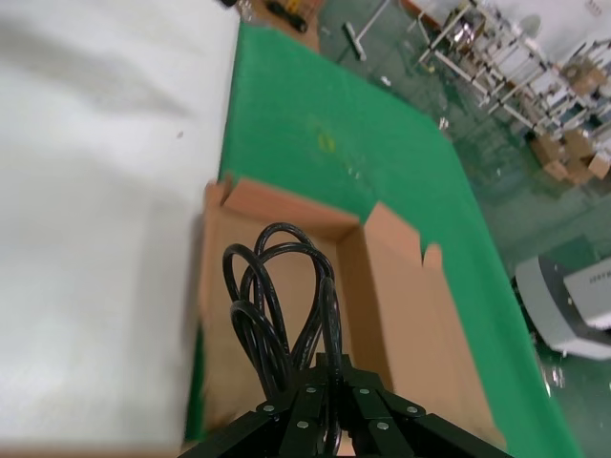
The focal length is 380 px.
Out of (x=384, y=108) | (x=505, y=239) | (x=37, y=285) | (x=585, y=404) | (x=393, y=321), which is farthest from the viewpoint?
(x=505, y=239)

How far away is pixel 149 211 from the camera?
397mm

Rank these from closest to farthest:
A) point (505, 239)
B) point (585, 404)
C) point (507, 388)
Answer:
point (507, 388) → point (585, 404) → point (505, 239)

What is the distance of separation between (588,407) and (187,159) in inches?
103.33

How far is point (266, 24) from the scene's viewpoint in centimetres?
76.6

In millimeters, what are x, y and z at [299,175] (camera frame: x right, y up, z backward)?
(-12, 83, -557)

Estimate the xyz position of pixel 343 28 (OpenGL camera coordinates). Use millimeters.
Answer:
(319, 1823, -3331)

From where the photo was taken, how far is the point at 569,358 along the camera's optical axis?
2268 millimetres

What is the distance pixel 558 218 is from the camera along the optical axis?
11.787 feet

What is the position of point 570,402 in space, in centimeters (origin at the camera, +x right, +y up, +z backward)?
(144.6, -94.1, -203.3)

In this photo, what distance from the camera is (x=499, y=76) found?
14.300 feet

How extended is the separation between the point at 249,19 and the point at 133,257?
58.7cm

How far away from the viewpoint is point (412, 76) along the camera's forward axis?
361.3cm

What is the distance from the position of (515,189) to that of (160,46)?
11.815 ft

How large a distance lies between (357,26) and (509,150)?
80.15 inches

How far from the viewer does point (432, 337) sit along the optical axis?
51.6 cm

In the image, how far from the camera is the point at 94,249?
0.34m

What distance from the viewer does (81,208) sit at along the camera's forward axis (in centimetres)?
35.8

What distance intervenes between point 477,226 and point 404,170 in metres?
0.21

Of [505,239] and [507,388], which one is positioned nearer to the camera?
[507,388]

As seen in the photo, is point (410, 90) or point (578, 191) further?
point (578, 191)

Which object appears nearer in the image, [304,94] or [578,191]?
[304,94]

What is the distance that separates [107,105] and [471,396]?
23.36 inches
